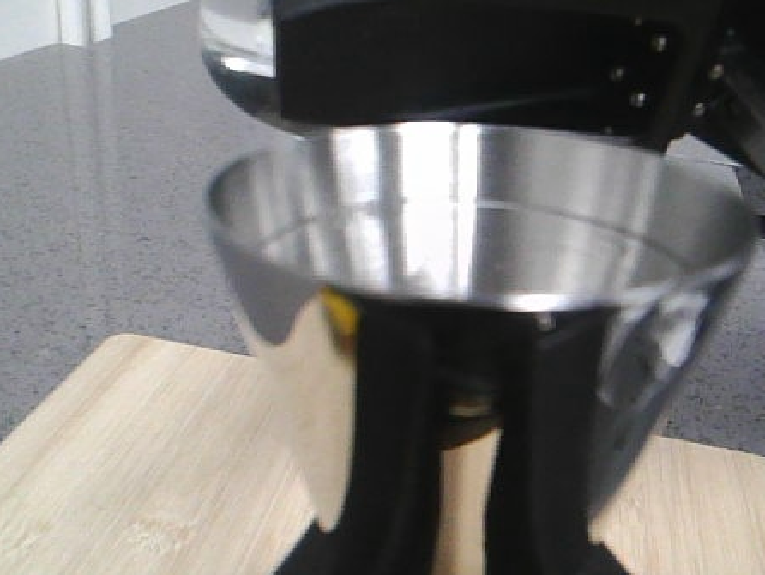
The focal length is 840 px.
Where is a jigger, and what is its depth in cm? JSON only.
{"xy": [477, 304], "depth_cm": 5.4}
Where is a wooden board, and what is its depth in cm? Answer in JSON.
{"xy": [134, 510], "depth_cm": 27.0}
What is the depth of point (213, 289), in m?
0.438
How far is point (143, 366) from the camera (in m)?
0.339
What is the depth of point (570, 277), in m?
0.109
